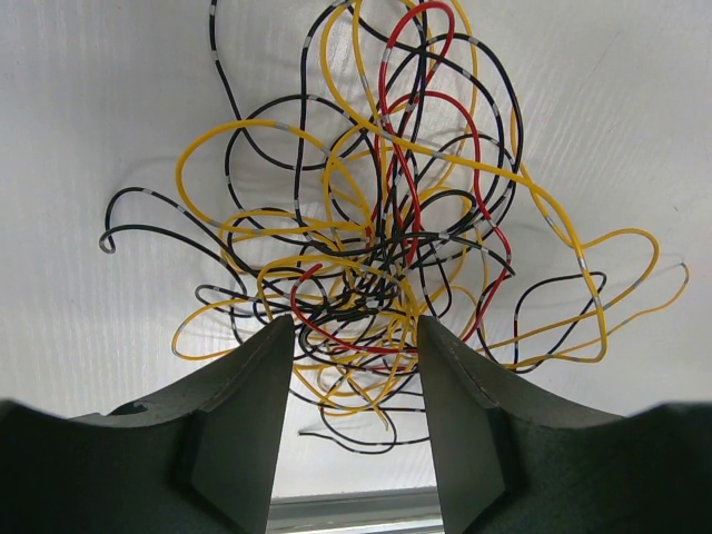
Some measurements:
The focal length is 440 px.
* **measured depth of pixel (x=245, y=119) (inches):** 5.7
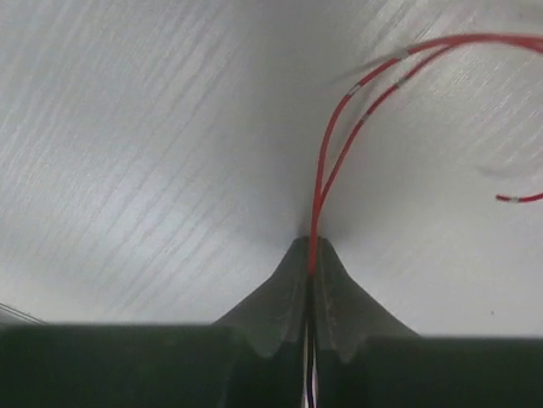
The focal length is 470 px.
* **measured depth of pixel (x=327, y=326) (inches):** 3.1
